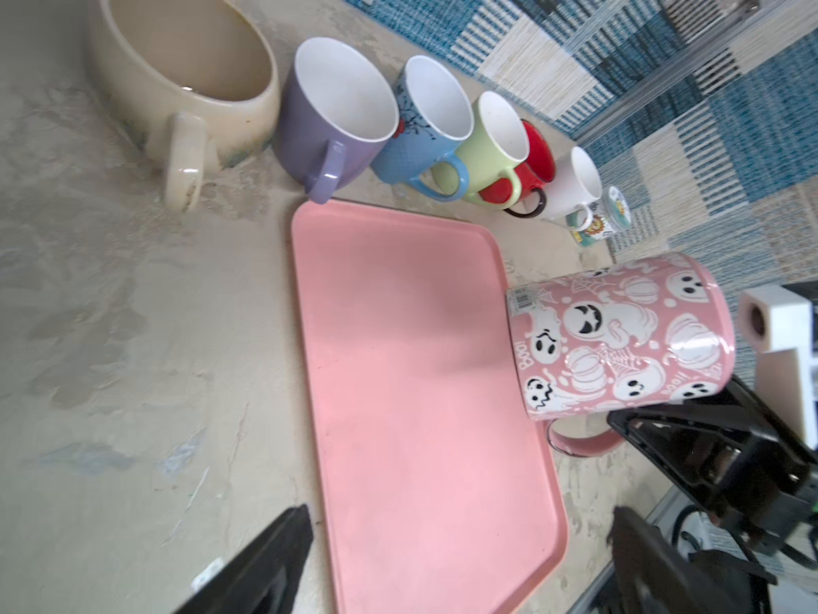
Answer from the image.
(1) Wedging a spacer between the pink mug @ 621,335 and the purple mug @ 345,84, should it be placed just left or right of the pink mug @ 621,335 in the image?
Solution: left
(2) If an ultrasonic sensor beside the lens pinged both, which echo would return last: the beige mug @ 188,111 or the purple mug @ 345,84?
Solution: the purple mug
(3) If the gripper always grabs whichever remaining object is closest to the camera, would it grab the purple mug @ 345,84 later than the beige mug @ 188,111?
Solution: yes
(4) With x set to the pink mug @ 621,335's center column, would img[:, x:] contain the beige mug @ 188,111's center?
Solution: no
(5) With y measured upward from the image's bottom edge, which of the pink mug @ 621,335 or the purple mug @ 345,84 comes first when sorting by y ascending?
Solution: the pink mug
